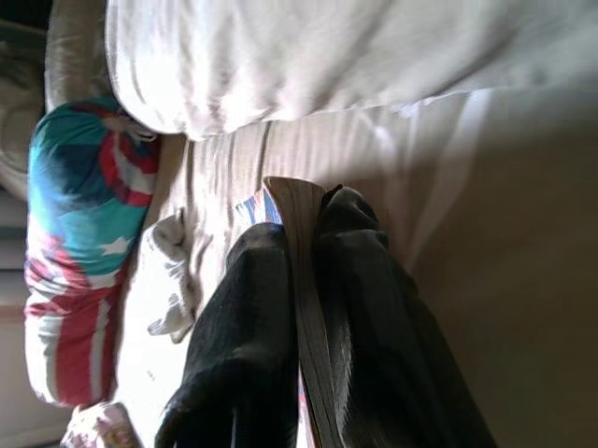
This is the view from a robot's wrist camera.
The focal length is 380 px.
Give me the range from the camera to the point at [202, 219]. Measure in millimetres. 498 mm
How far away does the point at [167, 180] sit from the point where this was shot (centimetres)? 61.8 cm
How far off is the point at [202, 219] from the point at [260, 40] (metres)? 0.355 m
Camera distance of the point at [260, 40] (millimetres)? 170 mm
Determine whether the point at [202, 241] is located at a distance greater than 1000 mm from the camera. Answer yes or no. no
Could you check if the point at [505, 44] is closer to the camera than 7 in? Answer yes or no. yes
